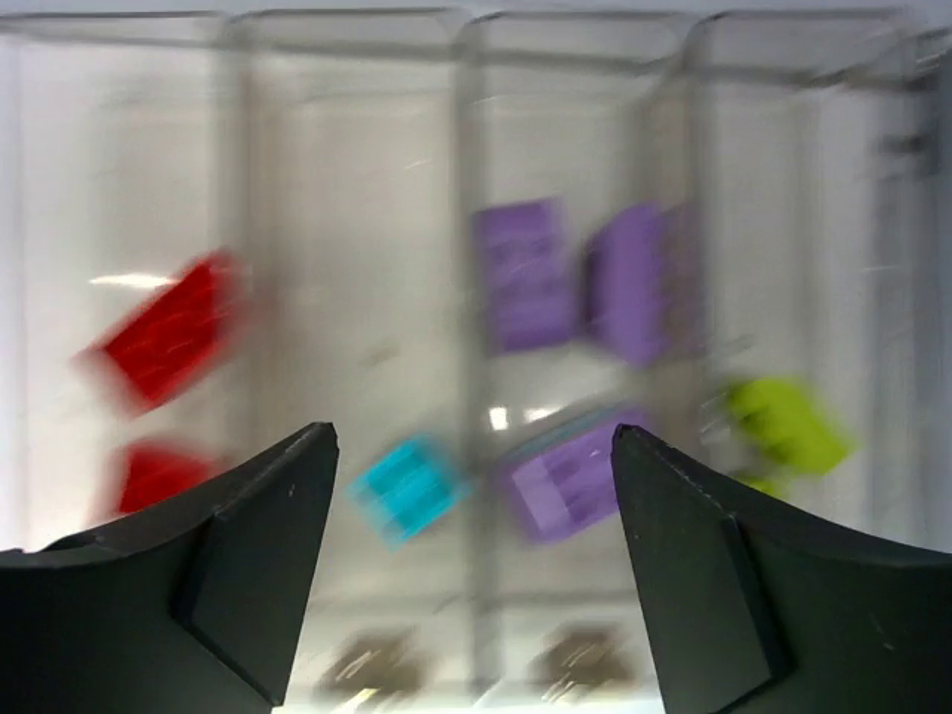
- Going sideways from the right border of the picture to the red lego brick at (x=167, y=345), would the path cross the purple lego at (x=533, y=305)'s horizontal position?
- yes
- Would it be false to say the purple brick at (x=560, y=490) is to the right of the red lego brick at (x=167, y=345) from the camera's view?
- no
- Looking from the bottom of the picture upward, is the purple lego at (x=533, y=305) seen later than the purple brick at (x=560, y=490)?
- yes
